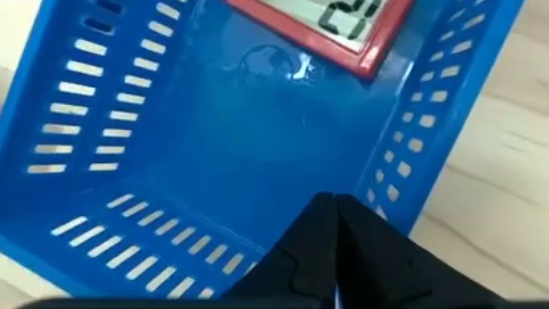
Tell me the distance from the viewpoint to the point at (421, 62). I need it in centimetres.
About 14.8 cm.
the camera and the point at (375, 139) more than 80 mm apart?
yes
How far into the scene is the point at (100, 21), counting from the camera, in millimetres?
That's 136 mm.
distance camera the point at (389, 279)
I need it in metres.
Approximately 0.065 m.
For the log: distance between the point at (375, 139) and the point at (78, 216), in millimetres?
About 107 mm.
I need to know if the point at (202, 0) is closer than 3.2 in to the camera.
no
